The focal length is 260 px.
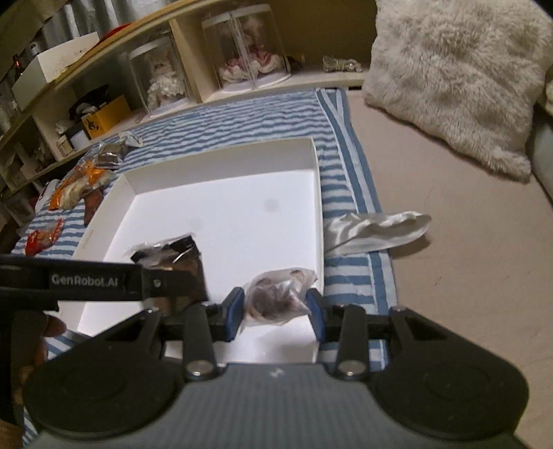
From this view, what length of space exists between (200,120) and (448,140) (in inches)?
19.84

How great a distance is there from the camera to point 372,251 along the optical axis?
10.05 inches

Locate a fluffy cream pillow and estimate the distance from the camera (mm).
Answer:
(456,79), 259 mm

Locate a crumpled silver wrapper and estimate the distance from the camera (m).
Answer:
[376, 229], 0.259 m

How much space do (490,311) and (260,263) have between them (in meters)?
0.257

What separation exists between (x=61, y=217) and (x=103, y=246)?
9.61 inches

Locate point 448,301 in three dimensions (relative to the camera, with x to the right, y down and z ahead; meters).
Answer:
(0.173, 0.067, 0.209)

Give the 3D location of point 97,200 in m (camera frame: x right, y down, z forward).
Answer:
(-0.349, -0.067, 0.410)

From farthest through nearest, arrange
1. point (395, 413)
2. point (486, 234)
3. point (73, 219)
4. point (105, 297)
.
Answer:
1. point (73, 219)
2. point (486, 234)
3. point (105, 297)
4. point (395, 413)

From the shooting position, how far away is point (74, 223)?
396 millimetres

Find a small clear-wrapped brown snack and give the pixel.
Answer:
(276, 296)

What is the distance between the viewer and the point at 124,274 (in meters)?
0.111

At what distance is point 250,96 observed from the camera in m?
0.558

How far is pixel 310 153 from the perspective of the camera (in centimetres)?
33.1

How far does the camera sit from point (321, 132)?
1.278 ft

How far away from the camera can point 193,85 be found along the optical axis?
0.544 metres

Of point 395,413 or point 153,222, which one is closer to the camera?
point 395,413

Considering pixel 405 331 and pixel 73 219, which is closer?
pixel 405 331

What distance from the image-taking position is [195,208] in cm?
34.7

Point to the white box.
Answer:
[316,193]

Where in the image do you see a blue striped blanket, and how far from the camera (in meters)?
[241,117], 0.486 meters

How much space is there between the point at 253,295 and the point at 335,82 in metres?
0.567
